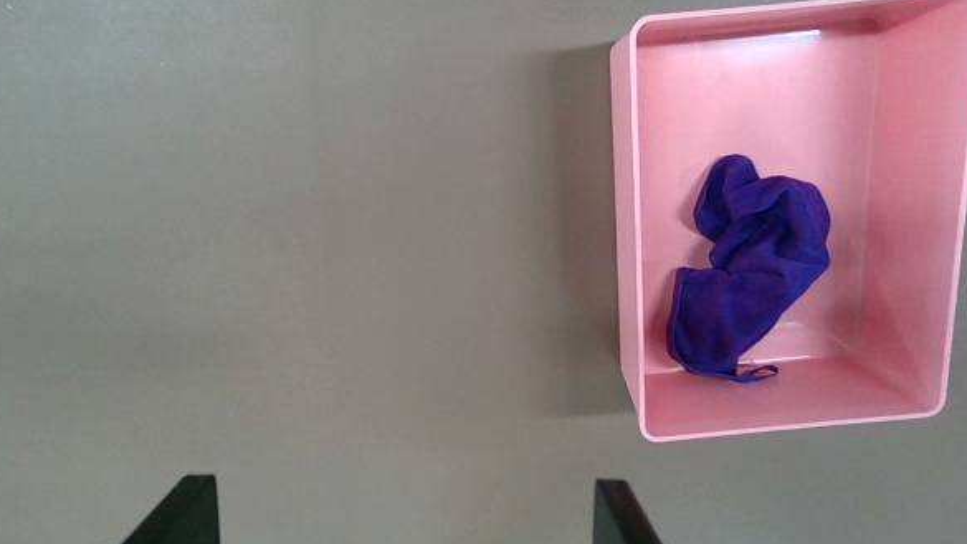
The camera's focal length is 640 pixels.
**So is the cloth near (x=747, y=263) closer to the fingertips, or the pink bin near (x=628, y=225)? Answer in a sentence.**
The pink bin sits closer.

